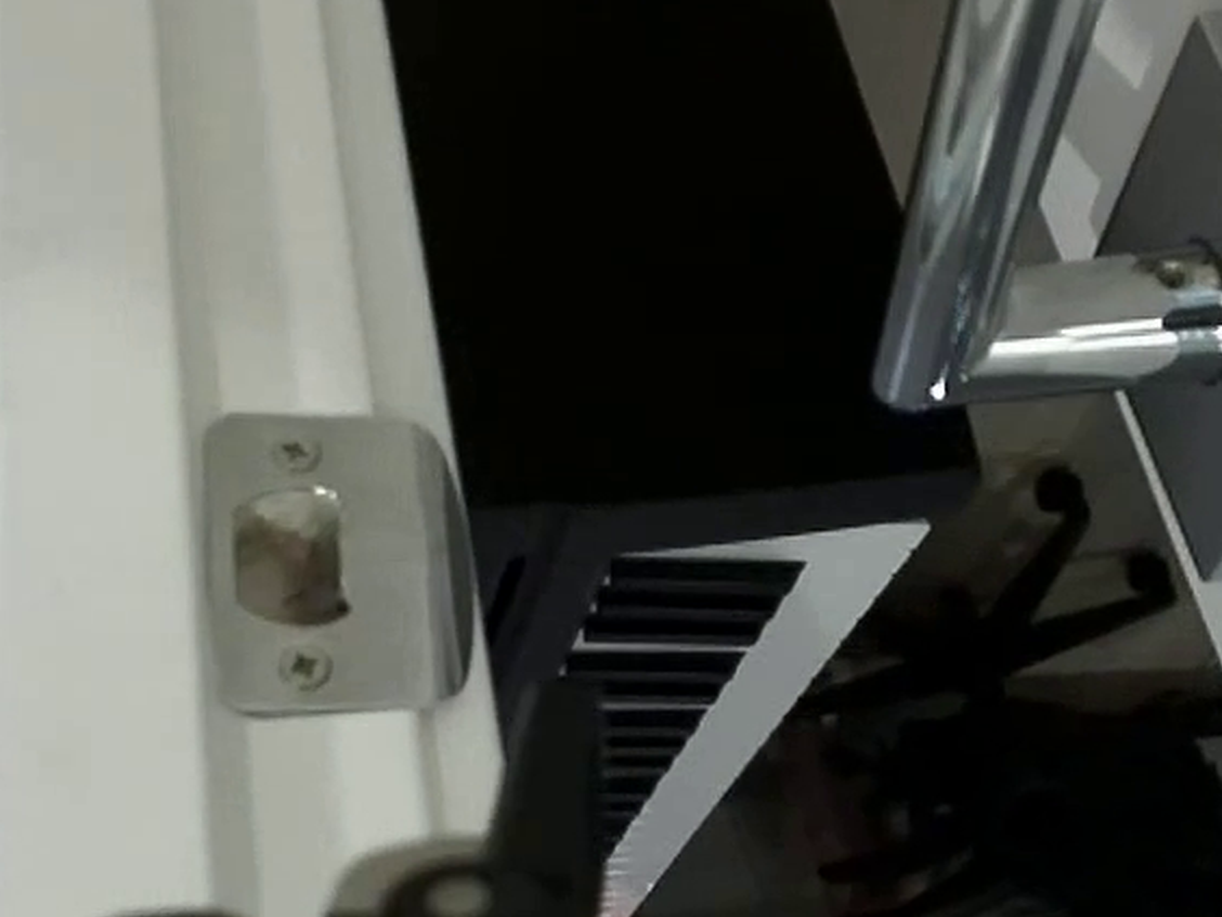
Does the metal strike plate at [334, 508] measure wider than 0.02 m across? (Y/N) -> Y
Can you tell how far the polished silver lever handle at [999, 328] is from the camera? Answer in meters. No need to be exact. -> Approximately 0.25 m
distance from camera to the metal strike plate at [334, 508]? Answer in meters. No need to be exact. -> Approximately 0.25 m
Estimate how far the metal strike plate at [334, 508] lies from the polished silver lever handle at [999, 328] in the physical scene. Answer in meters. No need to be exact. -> Approximately 0.11 m
